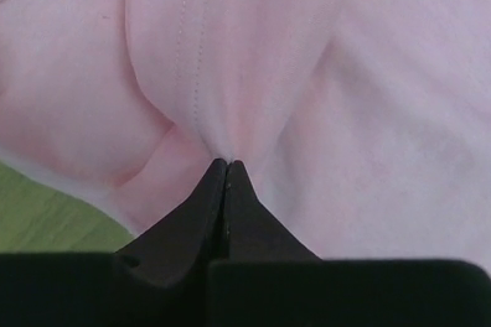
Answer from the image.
**Please report the left/right offset of the layered pink fabric at x=375, y=5 from the gripper. Answer in a sentence.**
The off-center distance of the layered pink fabric at x=375, y=5 from the gripper centerline is 51 mm to the right.

**Approach-axis distance from fingertips to the layered pink fabric at x=375, y=5, please. Answer in a sentence.**
Looking down the gripper's axis, the fingertips are behind the layered pink fabric at x=375, y=5 by 54 mm.

